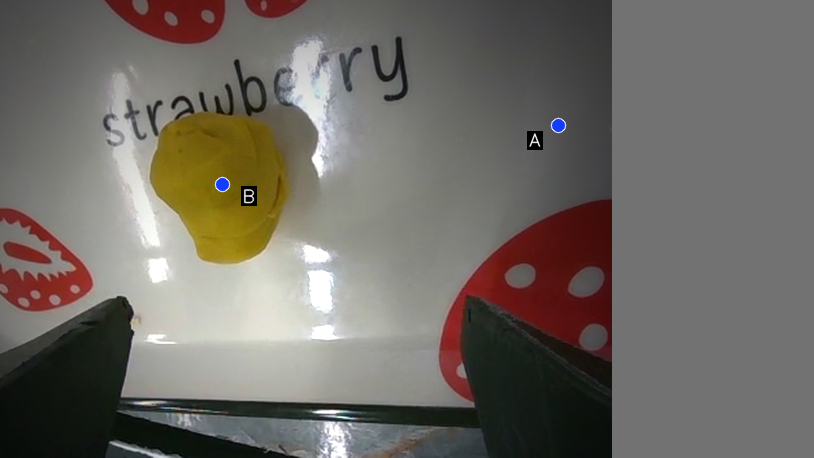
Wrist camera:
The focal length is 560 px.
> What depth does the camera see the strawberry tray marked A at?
roughly 5.6 inches
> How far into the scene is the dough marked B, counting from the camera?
roughly 5.9 inches
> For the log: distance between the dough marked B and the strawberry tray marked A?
roughly 3.4 inches
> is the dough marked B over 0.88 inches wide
yep
